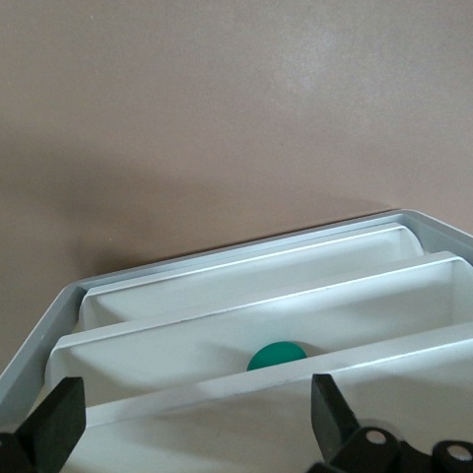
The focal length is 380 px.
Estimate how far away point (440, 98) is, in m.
0.286
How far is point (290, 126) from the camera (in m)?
0.286
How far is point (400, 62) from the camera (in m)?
0.275
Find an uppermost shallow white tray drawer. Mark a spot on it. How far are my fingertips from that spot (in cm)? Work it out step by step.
Where the fingertips would meet: at (198, 385), depth ≈ 16.4 cm
Uppermost shallow white tray drawer: at (295, 263), depth ≈ 30.0 cm
Ahead = object depth - fingertip depth = 30.0 - 16.4 = 13.6 cm
Right of the fingertips ≈ 6.7 cm
Down from the fingertips ≈ -4.4 cm
Straight-line distance = sqrt(ahead^2 + right^2 + down^2) = sqrt(13.6^2 + 6.7^2 + (-4.4)^2) = 15.8 cm
